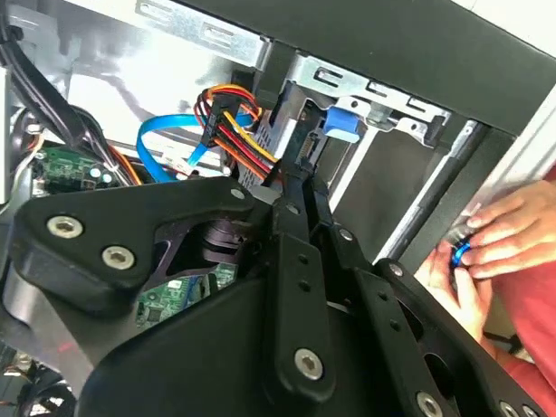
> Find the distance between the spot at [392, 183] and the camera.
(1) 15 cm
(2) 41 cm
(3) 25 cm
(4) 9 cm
3
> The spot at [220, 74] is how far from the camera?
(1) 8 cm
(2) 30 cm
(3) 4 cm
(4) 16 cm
2
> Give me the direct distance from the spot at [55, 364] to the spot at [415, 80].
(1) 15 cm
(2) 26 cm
1
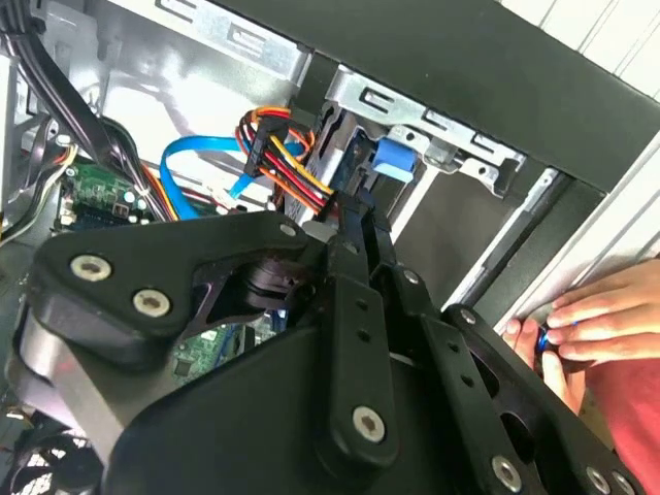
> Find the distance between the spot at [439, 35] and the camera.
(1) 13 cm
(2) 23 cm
1
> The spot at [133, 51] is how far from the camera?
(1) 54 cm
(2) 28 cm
2
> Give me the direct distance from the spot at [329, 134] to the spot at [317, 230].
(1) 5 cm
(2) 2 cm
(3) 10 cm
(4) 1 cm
3
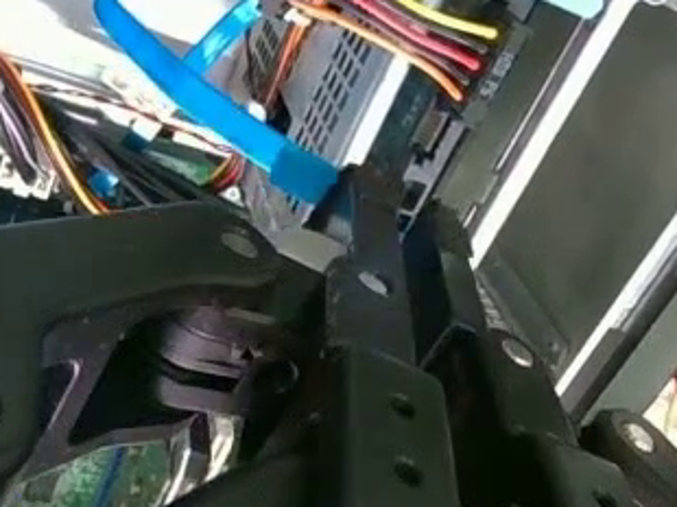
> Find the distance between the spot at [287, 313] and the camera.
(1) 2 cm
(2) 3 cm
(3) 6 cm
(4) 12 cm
4
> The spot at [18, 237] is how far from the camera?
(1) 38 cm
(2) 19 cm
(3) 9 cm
3
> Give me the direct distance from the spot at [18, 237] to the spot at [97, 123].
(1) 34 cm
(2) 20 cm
2
